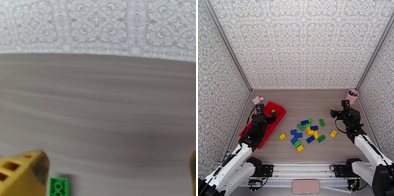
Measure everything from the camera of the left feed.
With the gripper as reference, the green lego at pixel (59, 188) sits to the left.
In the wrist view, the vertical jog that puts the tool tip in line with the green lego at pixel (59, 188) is 0.16 meters down.
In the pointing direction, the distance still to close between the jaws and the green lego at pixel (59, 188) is 0.04 meters.
